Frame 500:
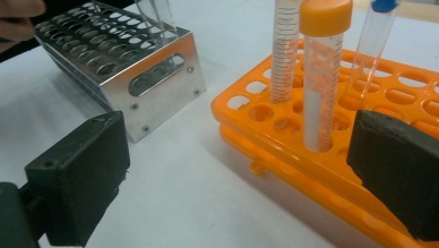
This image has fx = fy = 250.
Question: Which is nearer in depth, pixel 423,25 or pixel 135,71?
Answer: Pixel 135,71.

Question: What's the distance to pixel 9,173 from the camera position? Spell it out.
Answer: Twenty-five centimetres.

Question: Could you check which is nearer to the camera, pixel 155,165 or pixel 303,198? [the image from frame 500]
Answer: Pixel 303,198.

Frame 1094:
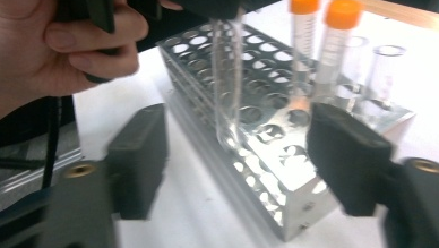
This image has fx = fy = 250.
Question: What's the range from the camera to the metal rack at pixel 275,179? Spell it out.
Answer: Fifteen centimetres.

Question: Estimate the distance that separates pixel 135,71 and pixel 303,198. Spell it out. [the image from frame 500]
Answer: Seventeen centimetres.

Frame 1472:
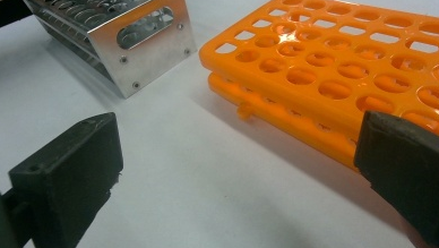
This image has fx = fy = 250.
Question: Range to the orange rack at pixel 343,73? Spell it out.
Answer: Fifteen centimetres.

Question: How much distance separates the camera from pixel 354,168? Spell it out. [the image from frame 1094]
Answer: Eight centimetres.

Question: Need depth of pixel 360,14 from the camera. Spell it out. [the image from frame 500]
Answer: Thirty-five centimetres.

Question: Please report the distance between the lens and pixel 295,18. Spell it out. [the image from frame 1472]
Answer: Twenty-one centimetres.

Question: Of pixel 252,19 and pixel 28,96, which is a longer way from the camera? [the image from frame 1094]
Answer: Pixel 252,19.

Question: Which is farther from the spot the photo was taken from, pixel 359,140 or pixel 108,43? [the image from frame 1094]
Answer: Pixel 108,43.

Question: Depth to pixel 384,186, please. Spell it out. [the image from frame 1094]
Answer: Seven centimetres.

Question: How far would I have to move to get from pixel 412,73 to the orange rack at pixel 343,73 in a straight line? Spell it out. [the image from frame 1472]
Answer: Four centimetres.

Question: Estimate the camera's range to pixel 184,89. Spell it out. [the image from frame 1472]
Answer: Twenty-five centimetres.

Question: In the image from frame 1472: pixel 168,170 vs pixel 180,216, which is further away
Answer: Pixel 168,170.

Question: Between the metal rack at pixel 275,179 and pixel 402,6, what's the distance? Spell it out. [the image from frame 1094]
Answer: Fifty-one centimetres.

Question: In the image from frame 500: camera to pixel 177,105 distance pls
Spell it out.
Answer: Twenty-seven centimetres.

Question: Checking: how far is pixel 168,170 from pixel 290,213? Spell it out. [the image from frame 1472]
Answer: Nine centimetres.

